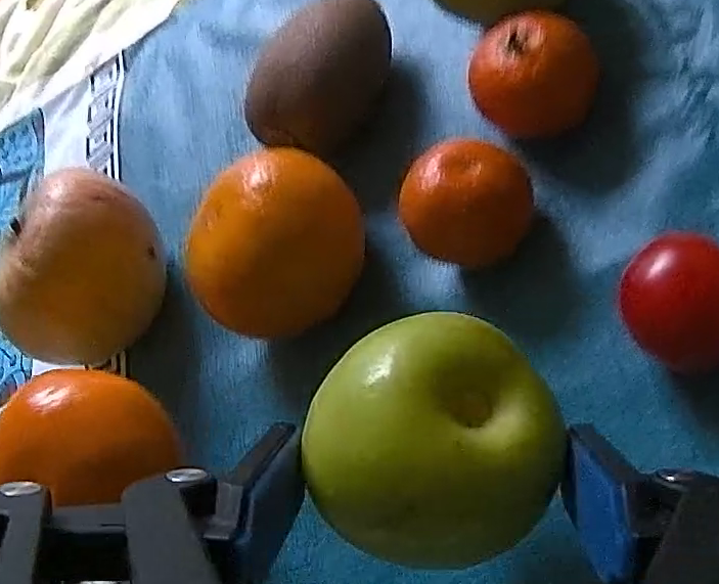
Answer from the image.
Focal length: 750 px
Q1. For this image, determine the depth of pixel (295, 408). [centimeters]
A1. 24.2

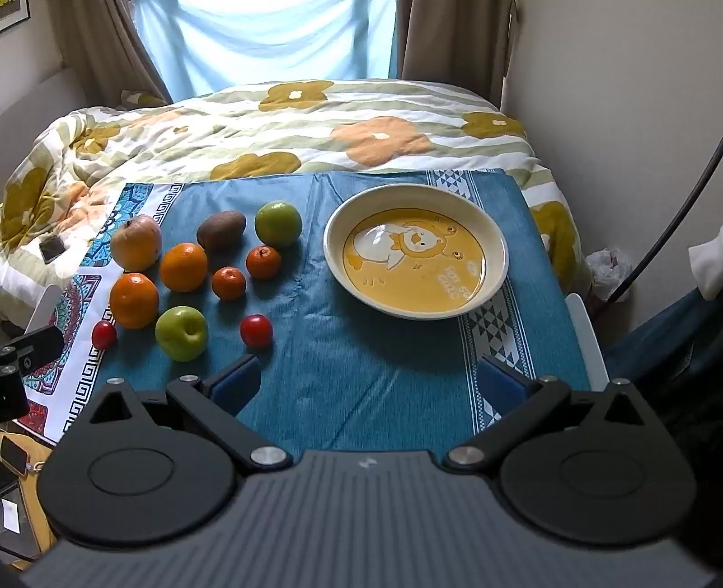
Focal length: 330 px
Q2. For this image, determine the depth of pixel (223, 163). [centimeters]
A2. 88.6

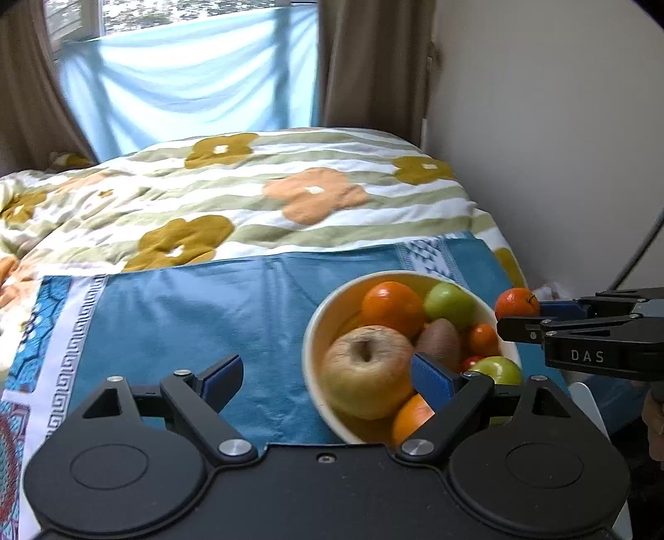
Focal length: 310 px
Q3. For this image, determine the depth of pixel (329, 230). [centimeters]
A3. 75.3

